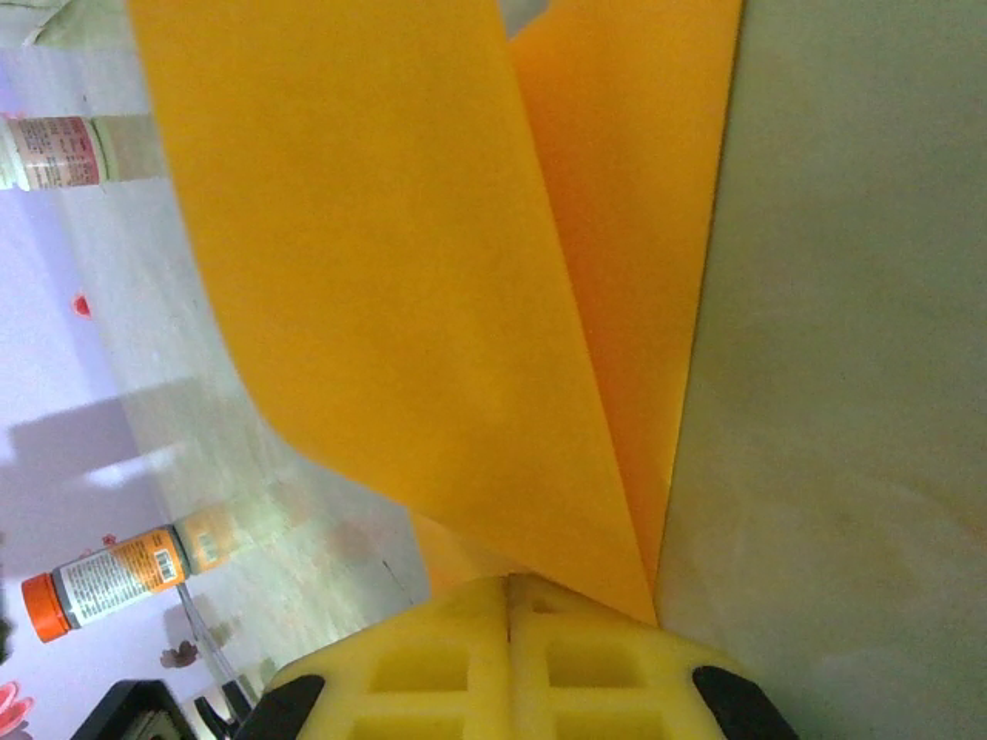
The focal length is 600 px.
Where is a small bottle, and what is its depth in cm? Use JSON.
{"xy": [90, 586], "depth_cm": 46.8}
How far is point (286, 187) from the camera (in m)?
0.09
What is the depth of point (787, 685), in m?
0.06
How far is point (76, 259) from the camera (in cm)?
50.7
